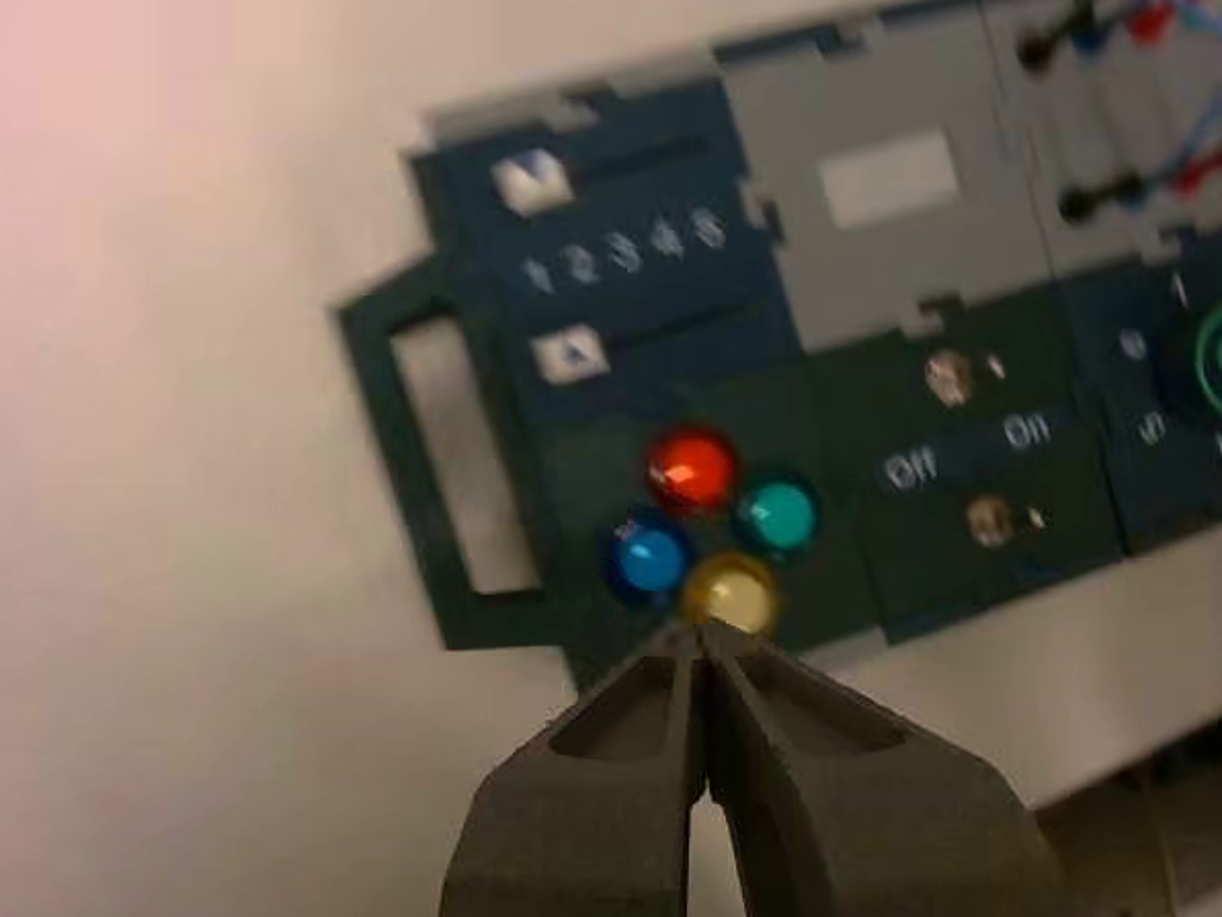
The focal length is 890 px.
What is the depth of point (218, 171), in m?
0.353
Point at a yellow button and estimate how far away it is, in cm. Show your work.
Pixel: (730, 591)
Edge pixels: (686, 581), (778, 600)
Size in pixels = √((778 - 686)² + (600 - 581)²) = 94 px
Actual size ≈ 3.2 cm
Distance = focal length × actual size / size in pixels = 890 × 3.2 / 94 = 30.3 cm
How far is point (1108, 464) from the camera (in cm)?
32.8
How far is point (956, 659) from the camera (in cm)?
41.2
